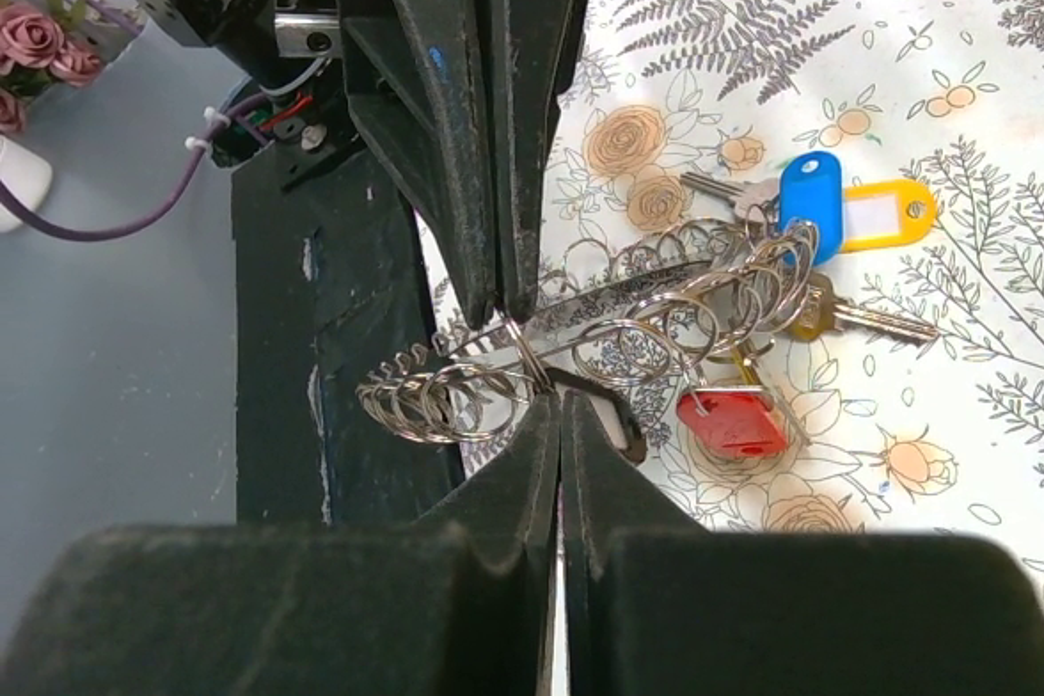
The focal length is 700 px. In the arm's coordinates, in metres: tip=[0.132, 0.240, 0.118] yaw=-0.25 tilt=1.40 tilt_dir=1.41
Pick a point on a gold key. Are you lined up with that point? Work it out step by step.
Gold key: pixel (853, 316)
Going straight down, the gripper lands at: (706, 515)
Gap right in the image ≈ 0.058 m
Gap up in the image ≈ 0.060 m
Image right, in the arm's axes = (cos(yaw), sin(yaw)) = (cos(-0.25), sin(-0.25)) = (0.969, -0.247)
Image up, in the arm's axes = (-sin(yaw), cos(yaw)) = (0.247, 0.969)
Move = gap right × image right + gap up × image up = 0.058 × (0.969, -0.247) + 0.060 × (0.247, 0.969) = (0.071, 0.044) m
Goal = tip + move = (0.132, 0.240) + (0.071, 0.044) = (0.203, 0.284) m
Length of the move = √(0.071² + 0.044²) = 0.084 m
Lined up (within 0.02 m)? 0.084 ≥ 0.02, so no
